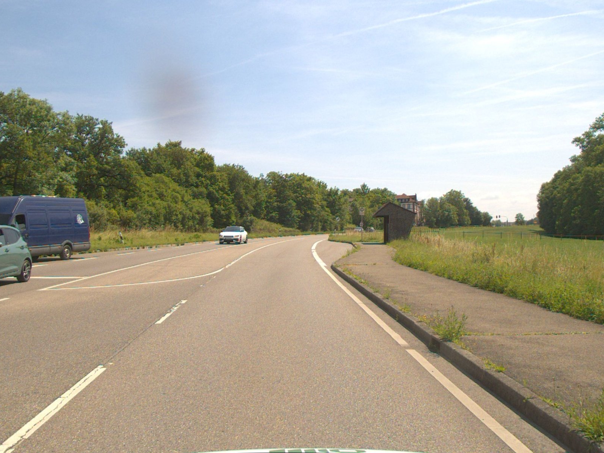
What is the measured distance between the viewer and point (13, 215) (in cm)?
2491

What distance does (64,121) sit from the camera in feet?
166

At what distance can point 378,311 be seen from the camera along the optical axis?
1108cm

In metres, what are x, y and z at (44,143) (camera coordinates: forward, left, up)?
(51.51, 22.05, 6.75)

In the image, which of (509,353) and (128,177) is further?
(128,177)

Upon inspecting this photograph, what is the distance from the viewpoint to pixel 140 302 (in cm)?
1215

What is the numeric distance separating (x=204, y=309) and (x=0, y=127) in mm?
49699

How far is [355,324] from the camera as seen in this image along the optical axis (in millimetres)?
9589

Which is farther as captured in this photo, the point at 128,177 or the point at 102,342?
the point at 128,177

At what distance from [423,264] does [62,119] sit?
4195 cm

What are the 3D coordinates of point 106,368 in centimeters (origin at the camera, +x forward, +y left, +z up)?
(651, 210, -145)

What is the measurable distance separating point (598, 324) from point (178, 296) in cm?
833

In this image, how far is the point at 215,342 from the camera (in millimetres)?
8030

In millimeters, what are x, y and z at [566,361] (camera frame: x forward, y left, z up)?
(6225, -2666, -1292)

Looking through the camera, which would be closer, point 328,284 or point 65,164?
point 328,284

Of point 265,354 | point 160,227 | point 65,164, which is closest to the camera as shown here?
point 265,354

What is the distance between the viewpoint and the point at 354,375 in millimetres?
6301

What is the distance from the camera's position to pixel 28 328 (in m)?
8.95

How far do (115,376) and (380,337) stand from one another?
12.3 feet

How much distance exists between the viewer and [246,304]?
39.4 feet

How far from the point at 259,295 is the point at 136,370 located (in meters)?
7.08

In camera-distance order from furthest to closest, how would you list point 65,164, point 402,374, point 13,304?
1. point 65,164
2. point 13,304
3. point 402,374

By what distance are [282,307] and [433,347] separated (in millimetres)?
4245
